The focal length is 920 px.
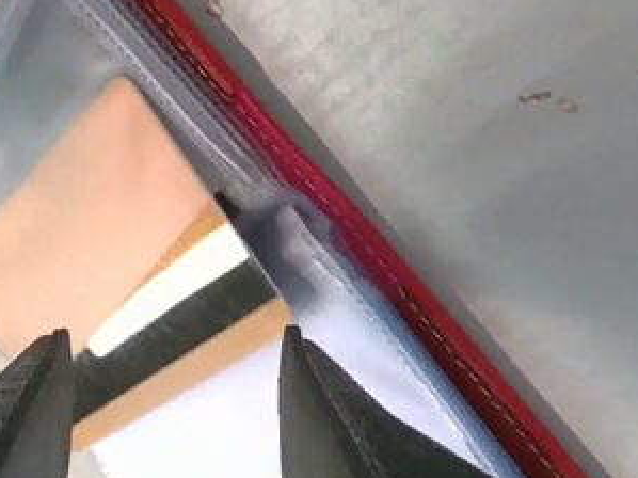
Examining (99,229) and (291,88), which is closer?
(291,88)

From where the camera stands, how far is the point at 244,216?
0.536 ft

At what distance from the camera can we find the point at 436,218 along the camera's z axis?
0.508 feet

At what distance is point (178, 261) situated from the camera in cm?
17.1

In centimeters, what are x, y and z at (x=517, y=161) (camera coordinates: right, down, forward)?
(2.9, -1.2, 14.4)

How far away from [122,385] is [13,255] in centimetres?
3.8

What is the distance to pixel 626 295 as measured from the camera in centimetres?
14.4

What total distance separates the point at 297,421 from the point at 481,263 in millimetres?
48

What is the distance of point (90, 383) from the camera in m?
0.20

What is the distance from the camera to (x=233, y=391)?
0.583 feet

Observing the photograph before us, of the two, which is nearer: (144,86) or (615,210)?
(615,210)

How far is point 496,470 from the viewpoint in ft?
0.51

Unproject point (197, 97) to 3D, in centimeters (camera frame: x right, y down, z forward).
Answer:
(-2.2, -2.5, 16.0)

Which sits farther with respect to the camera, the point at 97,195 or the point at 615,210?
the point at 97,195

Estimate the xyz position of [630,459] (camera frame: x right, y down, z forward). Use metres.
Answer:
(0.049, 0.035, 0.155)

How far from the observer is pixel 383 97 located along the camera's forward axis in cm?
15.1

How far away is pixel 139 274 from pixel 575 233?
0.264 feet

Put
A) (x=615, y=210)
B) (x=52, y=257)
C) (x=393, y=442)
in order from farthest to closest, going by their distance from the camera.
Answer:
(x=52, y=257) → (x=615, y=210) → (x=393, y=442)

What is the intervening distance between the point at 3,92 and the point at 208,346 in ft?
0.21

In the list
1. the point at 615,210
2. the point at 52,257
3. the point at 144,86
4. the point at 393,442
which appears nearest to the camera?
the point at 393,442

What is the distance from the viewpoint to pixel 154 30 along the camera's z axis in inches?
6.36

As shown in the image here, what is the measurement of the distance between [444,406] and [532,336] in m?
0.02

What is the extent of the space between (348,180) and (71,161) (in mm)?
56
